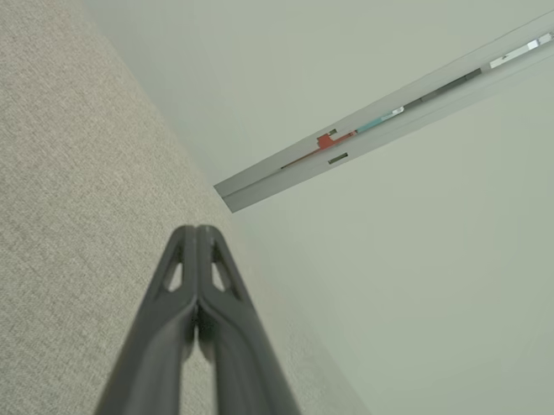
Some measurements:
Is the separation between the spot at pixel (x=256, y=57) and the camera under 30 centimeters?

no

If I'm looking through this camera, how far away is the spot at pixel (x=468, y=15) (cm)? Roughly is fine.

68

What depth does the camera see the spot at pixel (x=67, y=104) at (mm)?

257

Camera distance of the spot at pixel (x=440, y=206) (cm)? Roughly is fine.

84

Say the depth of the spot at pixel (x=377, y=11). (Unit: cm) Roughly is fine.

67

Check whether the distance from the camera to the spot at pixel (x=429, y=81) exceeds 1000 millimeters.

no

